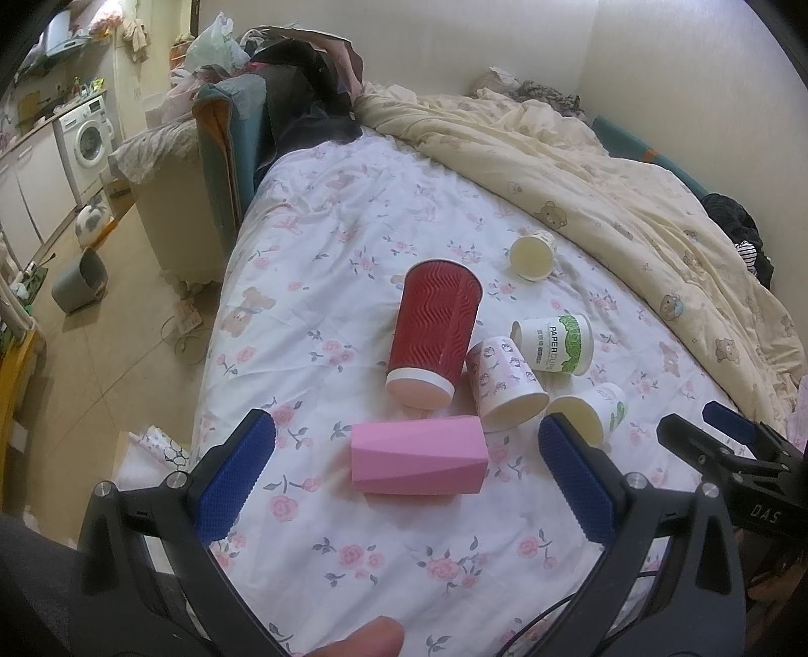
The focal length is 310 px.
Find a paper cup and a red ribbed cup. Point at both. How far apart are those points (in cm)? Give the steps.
Paper cup: pixel (509, 395), depth ≈ 23.8 cm
Red ribbed cup: pixel (442, 297), depth ≈ 28.2 cm
Gap in the image plane ≈ 9.6 cm
Depth gap = 28.2 − 23.8 = 4.4 cm
Total distance = √(gap in the image plane² + depth gap²) = √(9.6² + 4.4²) = 10.6 cm
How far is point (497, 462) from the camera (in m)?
0.260
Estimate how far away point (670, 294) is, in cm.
40.0
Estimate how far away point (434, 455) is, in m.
0.199
